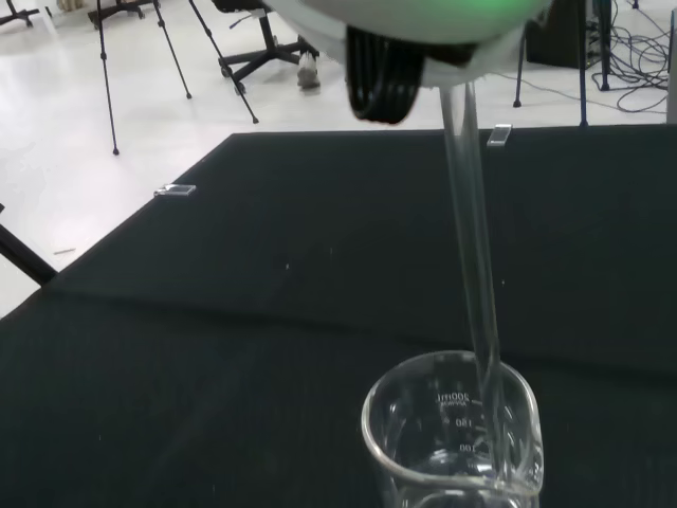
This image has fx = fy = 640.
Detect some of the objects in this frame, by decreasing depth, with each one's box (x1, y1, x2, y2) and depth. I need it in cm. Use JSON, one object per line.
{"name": "black office chair", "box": [213, 0, 314, 93], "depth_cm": 344.7}
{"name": "black cable", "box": [591, 0, 670, 113], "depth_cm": 265.3}
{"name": "glass beaker", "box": [361, 351, 544, 508], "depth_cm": 28.9}

